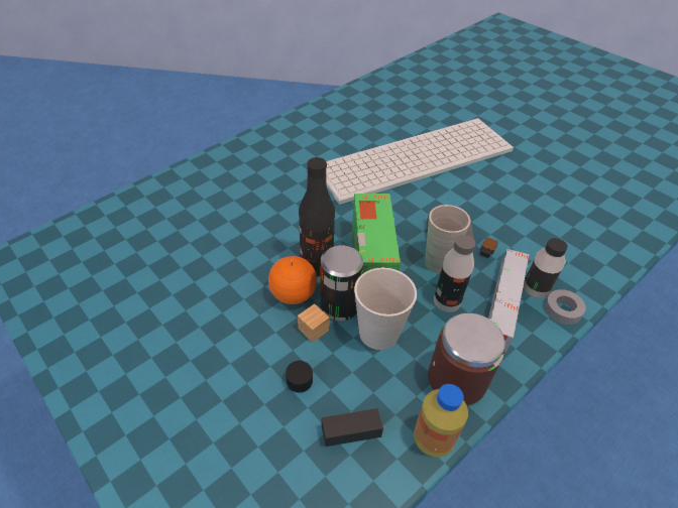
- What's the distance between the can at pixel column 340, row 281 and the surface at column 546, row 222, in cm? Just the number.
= 49.1
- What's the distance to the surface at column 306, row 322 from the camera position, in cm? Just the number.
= 82.0
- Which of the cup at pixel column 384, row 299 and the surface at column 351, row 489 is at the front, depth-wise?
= surface at column 351, row 489
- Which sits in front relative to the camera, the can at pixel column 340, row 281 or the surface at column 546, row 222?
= can at pixel column 340, row 281
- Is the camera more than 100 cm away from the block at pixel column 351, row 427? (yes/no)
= No
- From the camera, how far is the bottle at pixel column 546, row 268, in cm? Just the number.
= 86.6
